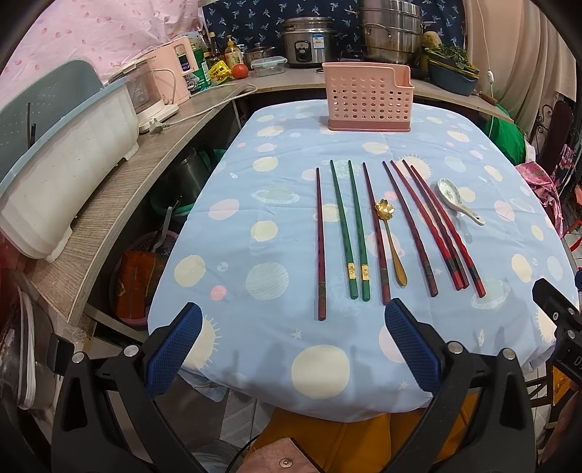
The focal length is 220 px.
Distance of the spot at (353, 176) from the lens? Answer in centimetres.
32.5 cm, roughly.
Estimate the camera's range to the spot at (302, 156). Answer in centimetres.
It's 37.7 cm away.
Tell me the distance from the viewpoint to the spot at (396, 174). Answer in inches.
It's roughly 12.6 in from the lens.
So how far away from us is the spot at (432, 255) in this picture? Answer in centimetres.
22.4 cm or so.
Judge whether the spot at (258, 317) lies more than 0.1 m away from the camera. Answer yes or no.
yes
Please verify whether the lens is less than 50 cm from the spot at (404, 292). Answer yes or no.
yes
